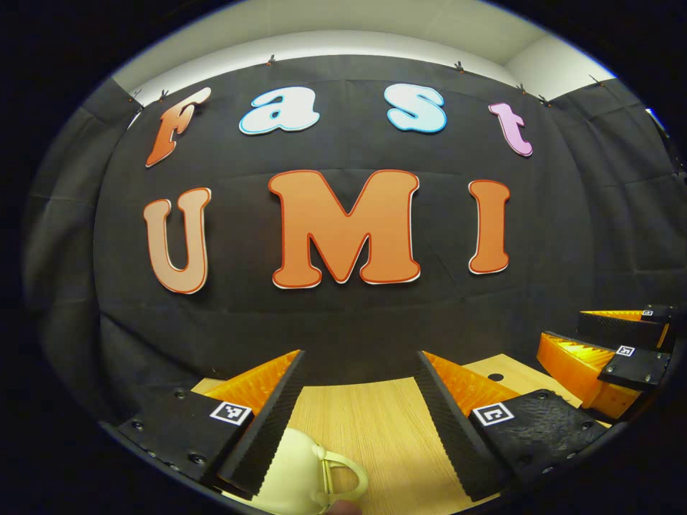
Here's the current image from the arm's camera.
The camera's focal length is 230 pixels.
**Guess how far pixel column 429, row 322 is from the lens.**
The distance from the camera to pixel column 429, row 322 is 0.647m.

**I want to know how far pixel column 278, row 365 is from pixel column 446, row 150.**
distance from pixel column 278, row 365 to pixel column 446, row 150 is roughly 0.716m

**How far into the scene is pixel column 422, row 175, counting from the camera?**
The range from the camera to pixel column 422, row 175 is 0.572m.

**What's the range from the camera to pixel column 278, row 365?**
In camera coordinates, pixel column 278, row 365 has a depth of 0.131m.

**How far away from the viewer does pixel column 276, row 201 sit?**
The distance from the camera to pixel column 276, row 201 is 0.548m.

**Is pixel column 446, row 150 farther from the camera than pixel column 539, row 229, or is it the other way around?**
Out of pixel column 446, row 150 and pixel column 539, row 229, the one further from the camera is pixel column 539, row 229.

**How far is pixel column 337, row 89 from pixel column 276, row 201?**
From pixel column 337, row 89 to pixel column 276, row 201 it is 0.438m.

